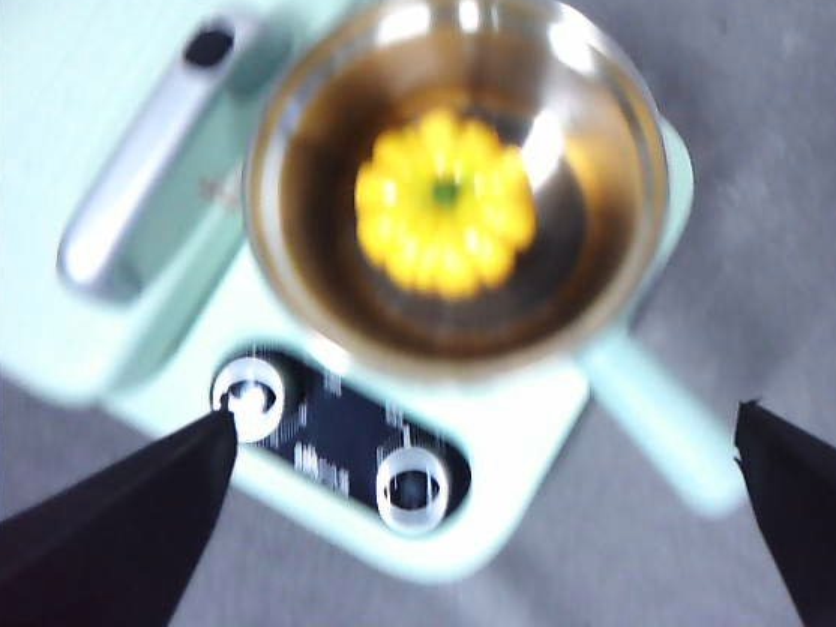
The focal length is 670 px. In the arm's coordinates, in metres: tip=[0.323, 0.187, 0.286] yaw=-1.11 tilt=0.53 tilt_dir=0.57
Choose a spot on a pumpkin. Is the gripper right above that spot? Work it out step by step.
Pumpkin: at (446, 201)
Spot straight below the gripper: (513, 393)
Gap right in the picture ≈ -0.026 m
Gap up in the picture ≈ 0.080 m
Picture right, in the arm's axes = (cos(yaw), sin(yaw)) = (cos(-1.11), sin(-1.11)) = (0.445, -0.896)
Picture up, in the arm's axes = (-sin(yaw), cos(yaw)) = (0.896, 0.445)
Move = gap right × picture right + gap up × picture up = -0.026 × (0.445, -0.896) + 0.080 × (0.896, 0.445) = (0.060, 0.059) m
Target = tip + move = (0.323, 0.187) + (0.060, 0.059) = (0.383, 0.246) m
Distance to move = √(0.060² + 0.059²) = 0.084 m
Lined up (within 0.02 m)? 0.084 ≥ 0.02, so no
